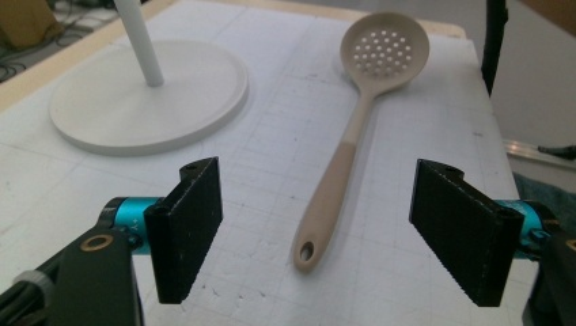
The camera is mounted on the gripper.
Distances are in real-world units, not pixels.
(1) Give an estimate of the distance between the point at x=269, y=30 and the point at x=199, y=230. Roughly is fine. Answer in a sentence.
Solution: My estimate is 44 centimeters.
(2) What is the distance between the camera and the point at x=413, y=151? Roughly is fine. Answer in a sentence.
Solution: The camera is 29 centimeters from the point at x=413, y=151.
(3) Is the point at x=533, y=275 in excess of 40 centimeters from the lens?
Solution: no
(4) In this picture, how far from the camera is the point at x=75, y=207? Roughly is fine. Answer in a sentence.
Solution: The depth is 23 centimeters.
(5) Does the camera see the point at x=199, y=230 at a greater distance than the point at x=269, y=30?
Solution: no
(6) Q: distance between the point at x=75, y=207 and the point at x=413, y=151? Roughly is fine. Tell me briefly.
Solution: roughly 30 centimeters
